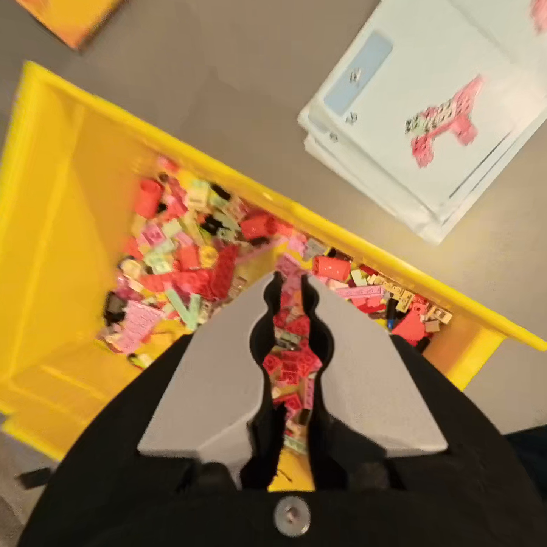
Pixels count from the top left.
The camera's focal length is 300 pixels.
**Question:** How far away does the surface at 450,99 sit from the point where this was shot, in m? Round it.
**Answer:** 0.22 metres.

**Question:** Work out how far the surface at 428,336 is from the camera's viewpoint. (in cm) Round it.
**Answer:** 23 centimetres from the camera.

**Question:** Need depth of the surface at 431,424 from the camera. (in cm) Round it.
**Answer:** 6 centimetres or so.

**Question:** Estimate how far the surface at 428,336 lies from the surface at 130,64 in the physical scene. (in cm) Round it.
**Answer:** 31 centimetres or so.

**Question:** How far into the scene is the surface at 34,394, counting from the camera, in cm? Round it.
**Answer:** 23 centimetres, roughly.

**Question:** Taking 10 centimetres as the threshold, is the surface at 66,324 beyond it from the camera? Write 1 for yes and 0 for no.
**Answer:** 1

